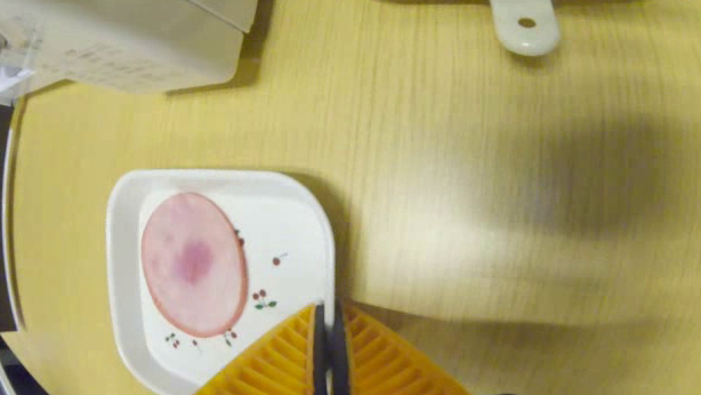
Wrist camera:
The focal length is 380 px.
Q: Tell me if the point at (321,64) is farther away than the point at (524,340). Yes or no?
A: yes
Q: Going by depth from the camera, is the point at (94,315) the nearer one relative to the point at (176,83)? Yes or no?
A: no
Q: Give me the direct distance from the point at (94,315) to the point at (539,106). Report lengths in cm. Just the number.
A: 33.5
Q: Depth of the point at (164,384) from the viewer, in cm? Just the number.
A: 17.3
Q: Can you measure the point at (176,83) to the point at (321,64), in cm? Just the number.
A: 7.0
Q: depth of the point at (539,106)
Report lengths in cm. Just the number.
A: 12.6
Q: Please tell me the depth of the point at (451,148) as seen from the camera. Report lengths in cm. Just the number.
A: 13.8
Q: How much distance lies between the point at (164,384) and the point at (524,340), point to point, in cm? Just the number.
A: 19.5
